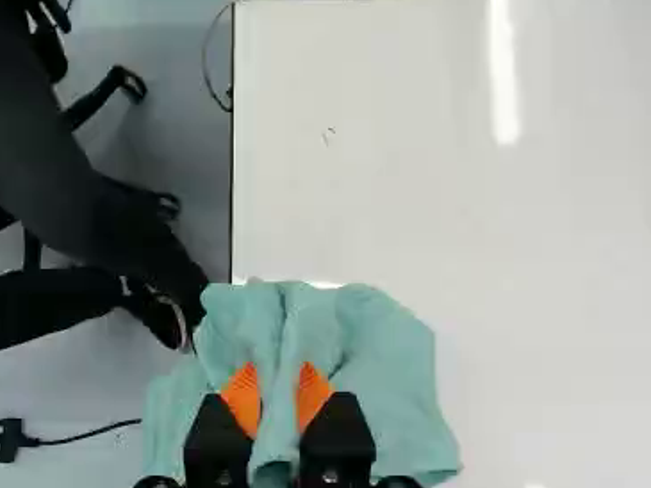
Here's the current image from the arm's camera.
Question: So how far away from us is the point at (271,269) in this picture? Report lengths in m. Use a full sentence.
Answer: The camera is separated from the point at (271,269) by 0.327 metres.

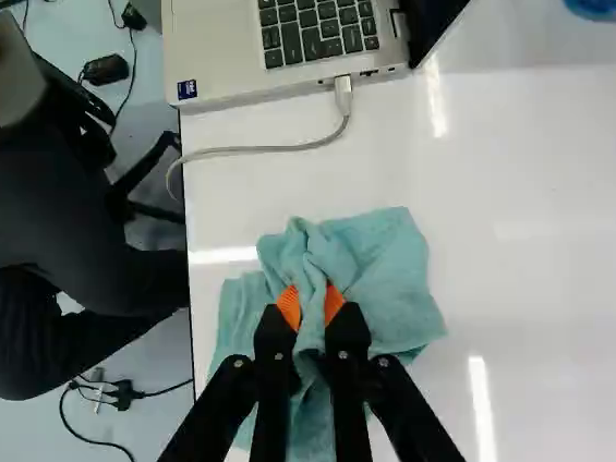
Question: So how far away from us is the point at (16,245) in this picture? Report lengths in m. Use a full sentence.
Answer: The camera is separated from the point at (16,245) by 0.422 metres.

